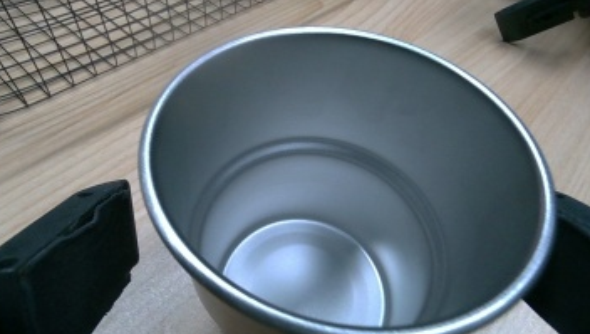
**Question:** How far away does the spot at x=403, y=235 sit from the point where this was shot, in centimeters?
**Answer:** Roughly 12.6 cm.

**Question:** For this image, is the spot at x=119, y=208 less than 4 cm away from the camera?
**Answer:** nope

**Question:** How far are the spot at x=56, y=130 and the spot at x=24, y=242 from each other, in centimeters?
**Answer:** About 14.2 cm, straight-line.

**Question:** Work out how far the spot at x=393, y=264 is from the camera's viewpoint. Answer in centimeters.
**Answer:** Approximately 13.4 cm.

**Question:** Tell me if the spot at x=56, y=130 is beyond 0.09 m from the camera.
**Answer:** yep

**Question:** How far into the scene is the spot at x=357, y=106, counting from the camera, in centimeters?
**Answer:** Approximately 11.1 cm.

